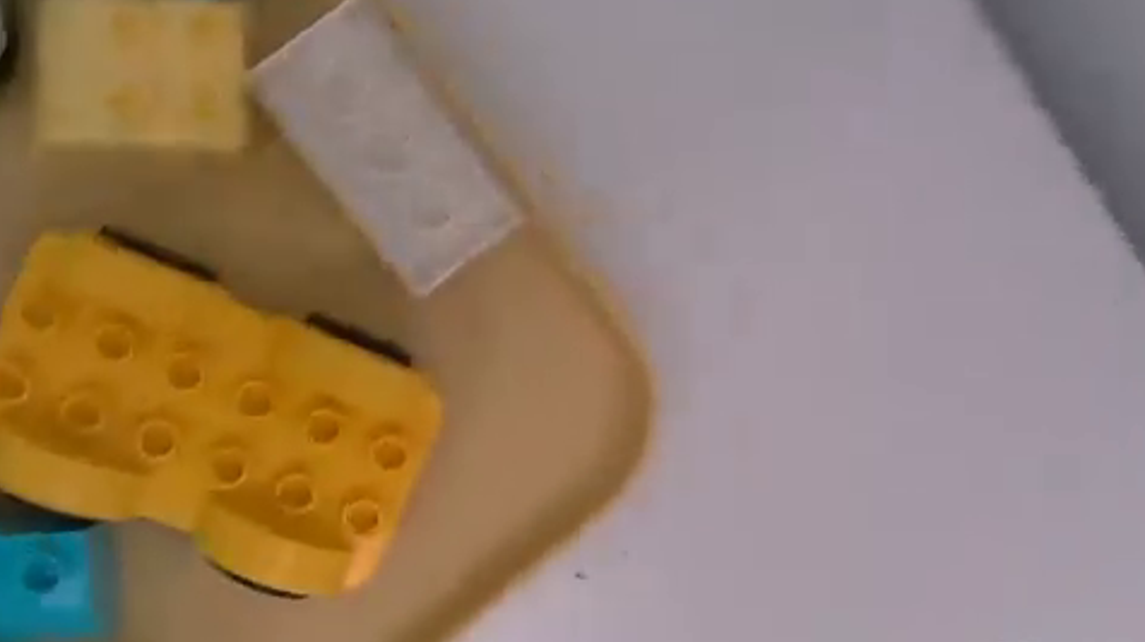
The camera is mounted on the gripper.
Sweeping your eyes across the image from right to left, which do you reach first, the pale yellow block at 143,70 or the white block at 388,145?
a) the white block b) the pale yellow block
a) the white block
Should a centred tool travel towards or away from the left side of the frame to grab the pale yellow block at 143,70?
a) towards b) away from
a) towards
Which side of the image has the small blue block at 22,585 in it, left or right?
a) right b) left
b) left
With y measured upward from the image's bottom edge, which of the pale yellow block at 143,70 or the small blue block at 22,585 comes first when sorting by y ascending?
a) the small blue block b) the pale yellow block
a) the small blue block
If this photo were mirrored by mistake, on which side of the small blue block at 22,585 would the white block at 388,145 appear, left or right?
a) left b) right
a) left
